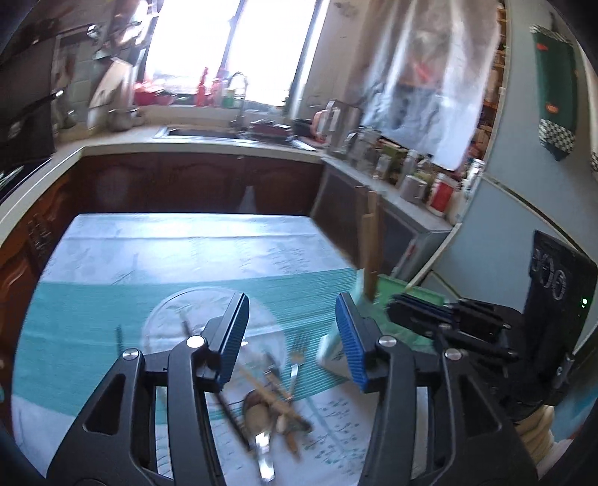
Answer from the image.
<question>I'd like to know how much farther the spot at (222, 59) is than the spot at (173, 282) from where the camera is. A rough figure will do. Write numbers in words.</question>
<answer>Eighty-three centimetres</answer>
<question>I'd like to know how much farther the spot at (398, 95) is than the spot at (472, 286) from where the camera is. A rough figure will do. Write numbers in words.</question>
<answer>Sixty-one centimetres</answer>
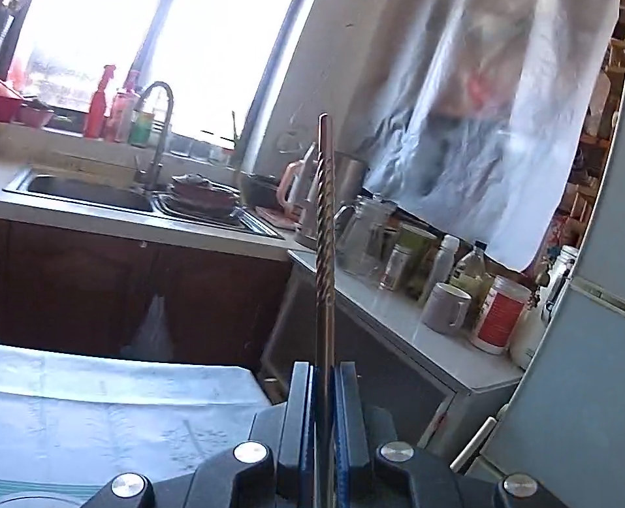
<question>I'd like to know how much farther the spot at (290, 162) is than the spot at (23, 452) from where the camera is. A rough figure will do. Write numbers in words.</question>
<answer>One hundred fifty-two centimetres</answer>
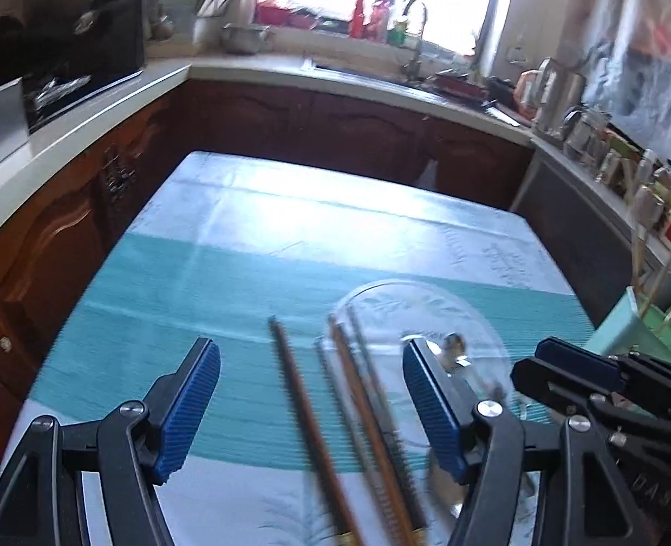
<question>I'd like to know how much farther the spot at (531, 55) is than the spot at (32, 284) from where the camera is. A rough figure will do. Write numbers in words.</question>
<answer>Ninety-eight centimetres</answer>
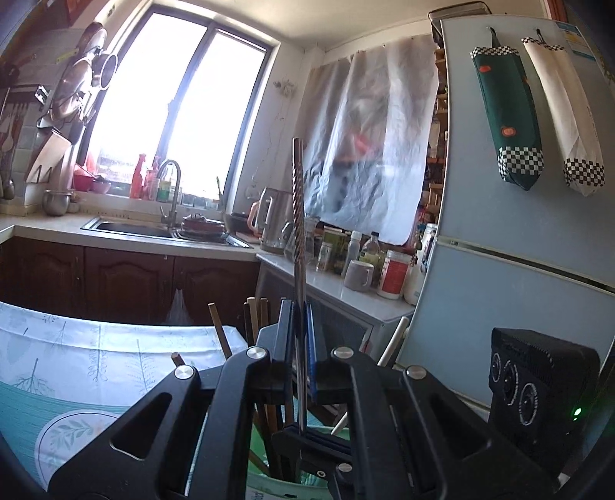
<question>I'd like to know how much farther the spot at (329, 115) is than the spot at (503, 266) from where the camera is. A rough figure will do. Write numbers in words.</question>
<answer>One hundred seventeen centimetres</answer>
